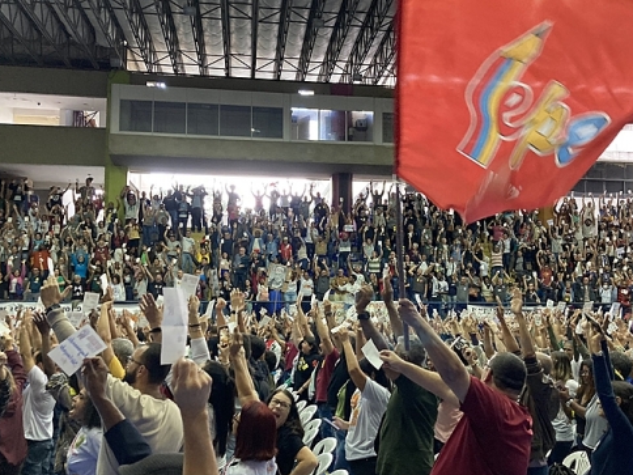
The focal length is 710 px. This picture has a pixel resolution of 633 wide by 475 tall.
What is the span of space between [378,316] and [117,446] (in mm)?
9539

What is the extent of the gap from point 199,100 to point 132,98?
7.74ft

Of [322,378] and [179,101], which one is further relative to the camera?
[179,101]

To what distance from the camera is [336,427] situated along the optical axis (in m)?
6.29

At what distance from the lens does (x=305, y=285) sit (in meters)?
14.0

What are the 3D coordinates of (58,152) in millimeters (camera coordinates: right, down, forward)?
(-9349, -3076, 26321)

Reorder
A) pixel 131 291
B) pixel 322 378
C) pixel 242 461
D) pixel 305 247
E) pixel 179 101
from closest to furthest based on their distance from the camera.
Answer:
pixel 242 461 < pixel 322 378 < pixel 131 291 < pixel 305 247 < pixel 179 101

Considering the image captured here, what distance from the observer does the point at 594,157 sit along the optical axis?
346 centimetres

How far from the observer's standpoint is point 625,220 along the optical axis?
82.4ft

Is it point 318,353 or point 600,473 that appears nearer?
point 600,473

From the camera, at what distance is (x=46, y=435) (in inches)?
224

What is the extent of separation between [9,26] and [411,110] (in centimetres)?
2271

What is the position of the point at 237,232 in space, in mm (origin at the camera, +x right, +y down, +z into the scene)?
(-2371, -155, 21548)

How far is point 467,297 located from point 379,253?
16.8 feet

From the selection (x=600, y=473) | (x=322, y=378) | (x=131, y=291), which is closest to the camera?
(x=600, y=473)

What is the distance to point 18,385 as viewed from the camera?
5.67 metres

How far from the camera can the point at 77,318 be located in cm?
690

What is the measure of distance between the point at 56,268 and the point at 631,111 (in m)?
16.9

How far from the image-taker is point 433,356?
2.88 meters

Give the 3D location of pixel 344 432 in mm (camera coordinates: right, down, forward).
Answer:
(254, 1759, 6399)

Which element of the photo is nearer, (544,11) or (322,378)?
(544,11)

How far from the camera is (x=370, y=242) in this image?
21793 millimetres

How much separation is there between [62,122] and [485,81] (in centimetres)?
2726
